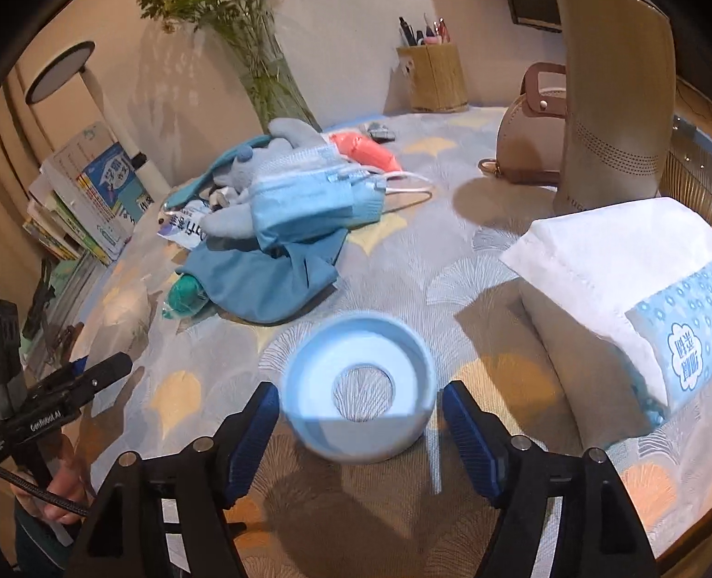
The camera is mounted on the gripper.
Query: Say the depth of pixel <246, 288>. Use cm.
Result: The camera is 17.9cm from pixel <246, 288>.
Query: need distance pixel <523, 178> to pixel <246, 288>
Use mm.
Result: approx 223mm
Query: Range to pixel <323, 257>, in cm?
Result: Estimated at 18.4cm.
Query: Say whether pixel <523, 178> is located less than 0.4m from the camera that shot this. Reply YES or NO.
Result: YES
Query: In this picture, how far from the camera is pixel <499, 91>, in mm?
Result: That's 363mm.
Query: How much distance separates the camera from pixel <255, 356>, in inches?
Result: It's about 6.2in away.
